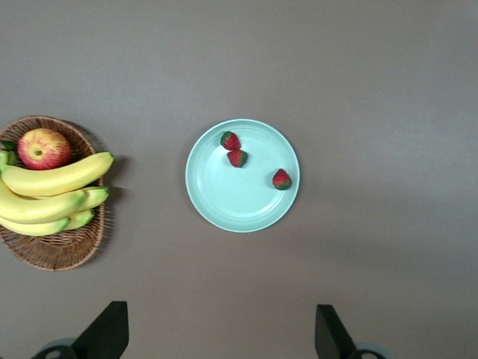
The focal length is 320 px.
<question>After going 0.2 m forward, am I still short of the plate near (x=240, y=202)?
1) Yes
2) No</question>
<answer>1) Yes</answer>
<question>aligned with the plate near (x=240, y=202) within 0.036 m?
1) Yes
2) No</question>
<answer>1) Yes</answer>
